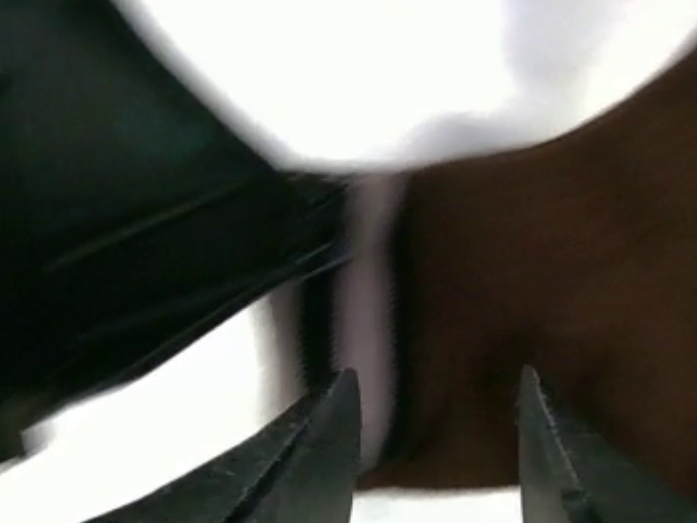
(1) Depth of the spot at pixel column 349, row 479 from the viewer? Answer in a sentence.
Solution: Seen from the camera, the spot at pixel column 349, row 479 lies at a depth of 13.8 centimeters.
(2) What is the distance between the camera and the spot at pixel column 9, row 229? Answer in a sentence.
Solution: The range from the camera to the spot at pixel column 9, row 229 is 10.9 centimeters.
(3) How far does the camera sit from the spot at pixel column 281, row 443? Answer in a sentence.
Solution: The camera's distance to the spot at pixel column 281, row 443 comes out to 10.7 centimeters.
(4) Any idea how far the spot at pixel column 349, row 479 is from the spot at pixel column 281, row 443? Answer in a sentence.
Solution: Between the spot at pixel column 349, row 479 and the spot at pixel column 281, row 443, the distance is 3.5 centimeters.
